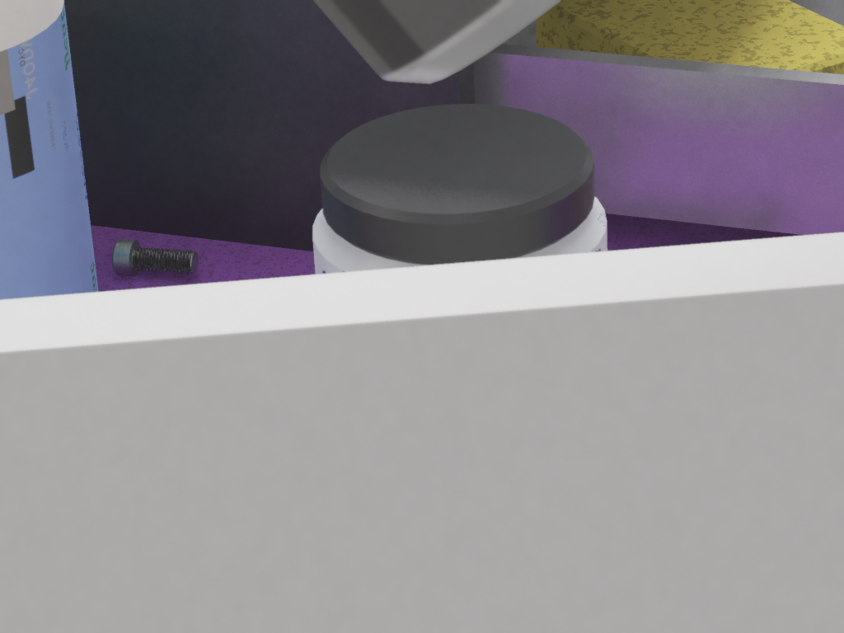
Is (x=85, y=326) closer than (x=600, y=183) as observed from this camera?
Yes

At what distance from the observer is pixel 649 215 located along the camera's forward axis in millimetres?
878

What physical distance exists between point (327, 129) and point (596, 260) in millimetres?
400

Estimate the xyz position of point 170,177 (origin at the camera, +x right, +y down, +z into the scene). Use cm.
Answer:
(-8.7, -4.8, 90.6)

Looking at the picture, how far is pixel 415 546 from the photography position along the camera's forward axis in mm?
491

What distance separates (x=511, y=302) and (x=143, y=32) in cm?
43.5

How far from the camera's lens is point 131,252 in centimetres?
88.4

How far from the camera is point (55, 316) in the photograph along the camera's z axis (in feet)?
1.56

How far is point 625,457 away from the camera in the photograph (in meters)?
0.48

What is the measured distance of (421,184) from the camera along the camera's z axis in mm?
689

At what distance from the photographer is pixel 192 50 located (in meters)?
0.88

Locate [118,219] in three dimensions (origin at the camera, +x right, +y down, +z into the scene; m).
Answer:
(-0.106, -0.034, 0.921)

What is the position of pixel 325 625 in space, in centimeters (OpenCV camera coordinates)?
(-1.8, 5.9, 49.7)

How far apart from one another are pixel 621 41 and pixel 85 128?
188mm

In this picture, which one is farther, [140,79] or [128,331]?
[140,79]

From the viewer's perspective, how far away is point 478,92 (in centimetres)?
87.7

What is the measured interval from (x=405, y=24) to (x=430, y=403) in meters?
0.14

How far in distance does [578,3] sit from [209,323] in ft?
1.62

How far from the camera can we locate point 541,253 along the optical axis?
2.246 feet

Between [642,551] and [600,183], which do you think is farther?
[600,183]

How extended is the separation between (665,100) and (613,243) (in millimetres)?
62
